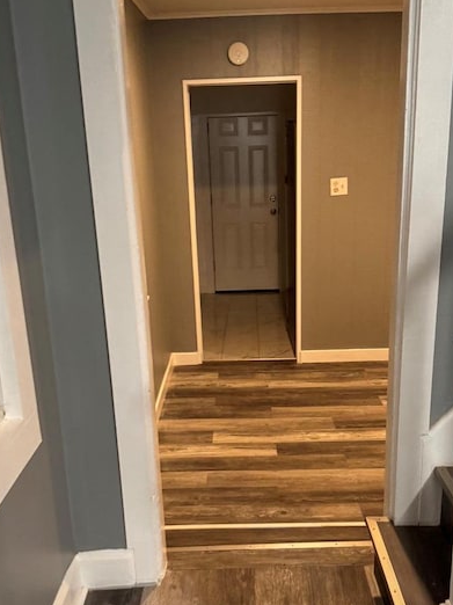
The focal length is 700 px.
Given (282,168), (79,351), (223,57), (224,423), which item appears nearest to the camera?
(79,351)

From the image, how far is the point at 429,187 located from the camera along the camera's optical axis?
2.11 meters

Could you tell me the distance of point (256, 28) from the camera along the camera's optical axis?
4.68 m

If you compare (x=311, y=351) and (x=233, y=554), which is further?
(x=311, y=351)

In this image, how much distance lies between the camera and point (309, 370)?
4897 mm

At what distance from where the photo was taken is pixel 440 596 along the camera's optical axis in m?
1.98

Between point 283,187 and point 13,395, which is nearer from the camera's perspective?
point 13,395

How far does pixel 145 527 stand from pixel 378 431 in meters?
1.75

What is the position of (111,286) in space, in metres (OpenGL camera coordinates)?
(-0.36, 0.05, -2.20)

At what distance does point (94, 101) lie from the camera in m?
2.10

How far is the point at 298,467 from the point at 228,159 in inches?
179

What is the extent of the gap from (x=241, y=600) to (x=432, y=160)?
60.5 inches

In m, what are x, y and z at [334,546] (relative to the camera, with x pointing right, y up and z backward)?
(0.41, -0.93, -2.60)

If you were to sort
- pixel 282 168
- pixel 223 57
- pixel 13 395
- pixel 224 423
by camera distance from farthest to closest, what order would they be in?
pixel 282 168 > pixel 223 57 > pixel 224 423 > pixel 13 395

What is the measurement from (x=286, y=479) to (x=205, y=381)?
1.63 metres

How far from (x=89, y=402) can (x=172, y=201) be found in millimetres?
2793

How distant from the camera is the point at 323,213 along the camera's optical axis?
4.83 metres

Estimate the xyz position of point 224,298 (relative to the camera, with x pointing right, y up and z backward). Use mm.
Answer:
(-24, 35, -7450)

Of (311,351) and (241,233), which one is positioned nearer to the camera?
(311,351)

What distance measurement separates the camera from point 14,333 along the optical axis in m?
1.85

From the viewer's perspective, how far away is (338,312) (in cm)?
498

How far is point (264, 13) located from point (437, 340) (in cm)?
313

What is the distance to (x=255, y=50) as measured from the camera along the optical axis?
471 centimetres
